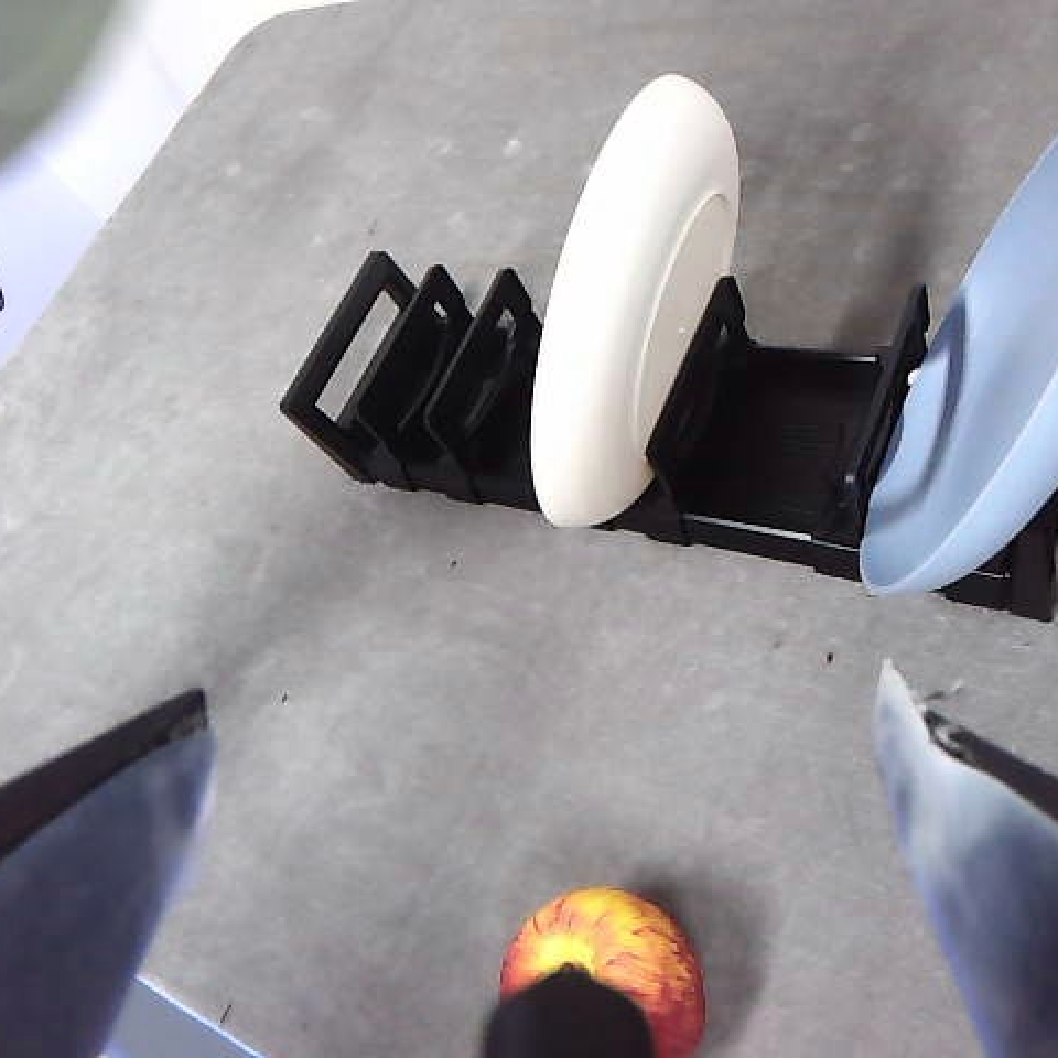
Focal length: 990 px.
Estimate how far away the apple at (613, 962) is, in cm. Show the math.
Physical span ≈ 6.9 cm
Endpoints: (523, 928), (702, 997)
Span in the image = √((702 - 523)² + (997 - 928)²) = 192 px
Depth = focal length × physical span / span in the image = 990 × 6.9 / 192 = 35.6 cm
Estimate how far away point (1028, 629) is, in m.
0.414
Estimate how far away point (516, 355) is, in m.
0.585
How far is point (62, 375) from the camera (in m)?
0.831
